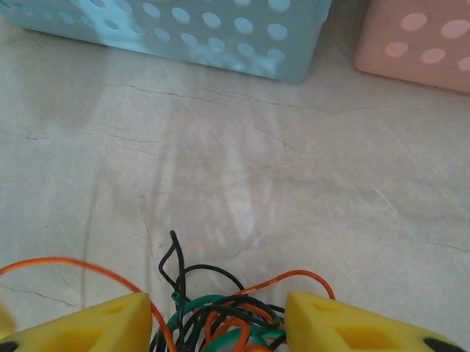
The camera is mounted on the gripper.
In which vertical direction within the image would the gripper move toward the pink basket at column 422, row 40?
Up
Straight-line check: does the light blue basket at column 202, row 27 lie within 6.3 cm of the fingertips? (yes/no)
No
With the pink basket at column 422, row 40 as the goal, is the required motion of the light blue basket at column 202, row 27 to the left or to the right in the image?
Right
